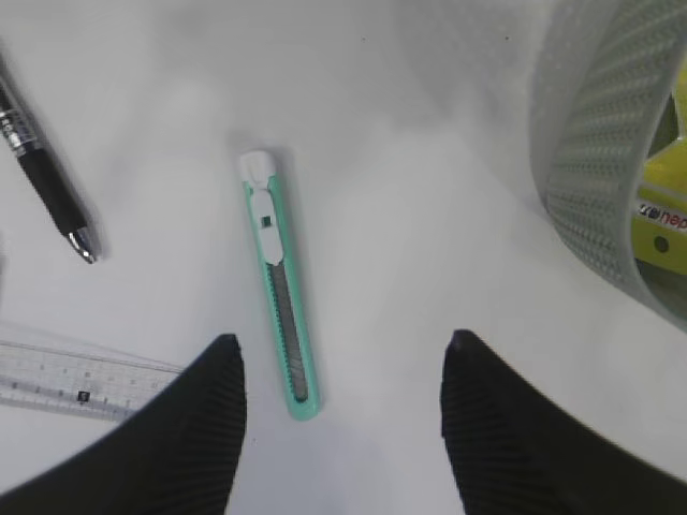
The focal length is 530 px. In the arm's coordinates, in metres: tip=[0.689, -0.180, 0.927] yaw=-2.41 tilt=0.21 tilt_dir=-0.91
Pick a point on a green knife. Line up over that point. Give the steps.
Green knife: pixel (281, 285)
Going straight down, the gripper lands at: (331, 231)
Offset right in the picture ≈ -0.023 m
Offset up in the picture ≈ -0.022 m
Picture right, in the arm's axes = (cos(yaw), sin(yaw)) = (cos(-2.41), sin(-2.41)) = (-0.744, -0.668)
Picture up, in the arm's axes = (-sin(yaw), cos(yaw)) = (0.668, -0.744)
Move = offset right · picture right + offset up · picture up = -0.023 · (-0.744, -0.668) + (-0.022) · (0.668, -0.744) = (0.002, 0.032) m
Goal = tip + move = (0.689, -0.180) + (0.002, 0.032) = (0.691, -0.148) m
Length of the move = √(0.002² + 0.032²) = 0.032 m
Already lined up (within 0.02 m)? 0.032 ≥ 0.02, so no
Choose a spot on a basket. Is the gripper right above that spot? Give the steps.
Basket: pixel (601, 160)
Going straight down, the gripper lands at: (331, 231)
Offset right in the picture ≈ 0.090 m
Offset up in the picture ≈ 0.037 m
Picture right, in the arm's axes = (cos(yaw), sin(yaw)) = (cos(-2.41), sin(-2.41)) = (-0.744, -0.668)
Picture up, in the arm's axes = (-sin(yaw), cos(yaw)) = (0.668, -0.744)
Move = offset right · picture right + offset up · picture up = 0.090 · (-0.744, -0.668) + 0.037 · (0.668, -0.744) = (-0.042, -0.088) m
Goal = tip + move = (0.689, -0.180) + (-0.042, -0.088) = (0.647, -0.268) m
Length of the move = √((-0.042)² + (-0.088)²) = 0.098 m
Lined up (within 0.02 m)? 0.098 ≥ 0.02, so no
